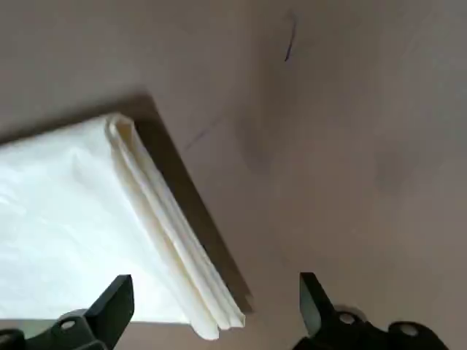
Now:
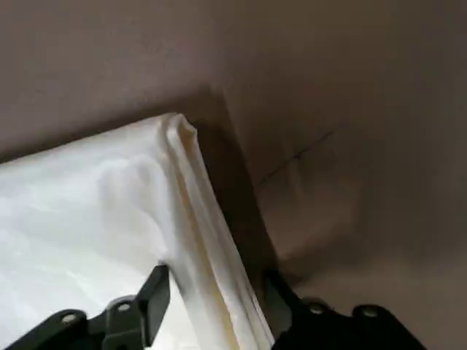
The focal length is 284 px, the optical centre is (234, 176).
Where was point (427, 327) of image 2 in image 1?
[302, 240]
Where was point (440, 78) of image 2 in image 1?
[267, 89]
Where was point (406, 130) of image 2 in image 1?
[257, 118]
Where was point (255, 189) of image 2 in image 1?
[181, 155]
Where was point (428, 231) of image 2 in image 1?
[286, 178]
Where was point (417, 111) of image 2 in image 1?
[260, 107]
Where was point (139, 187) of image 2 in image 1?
[107, 156]
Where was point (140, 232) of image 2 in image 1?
[112, 186]
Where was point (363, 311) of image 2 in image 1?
on the gripper
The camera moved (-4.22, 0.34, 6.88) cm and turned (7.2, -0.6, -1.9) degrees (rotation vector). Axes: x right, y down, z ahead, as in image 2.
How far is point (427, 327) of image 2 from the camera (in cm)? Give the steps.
Match in image 1: (302, 240)
Lens distortion: small
Without the rotation = (302, 240) rotated by (-7.2, 0.6, 1.9) degrees = (305, 281)
Disparity in x = 305 - 427 = -122 px
Pixels from centre = 305 - 234 = 71 px
Depth = (focal length * move right - pixels from centre * move ahead) / disparity = (284 * (-4.22) - 71 * 6.88) / (-122) = (-1198.48 - 488.48) / (-122) = -1686.96 / (-122) = 13.8 cm
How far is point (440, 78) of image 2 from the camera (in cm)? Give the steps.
Match in image 1: (267, 89)
Lens distortion: small
Without the rotation = (267, 89) rotated by (-7.2, 0.6, 1.9) degrees = (271, 128)
Disparity in x = 271 - 440 = -169 px
Pixels from centre = 271 - 234 = 37 px
Depth = (focal length * move right - pixels from centre * move ahead) / disparity = (284 * (-4.22) - 37 * 6.88) / (-169) = (-1198.48 - 254.56) / (-169) = -1453.04 / (-169) = 8.6 cm
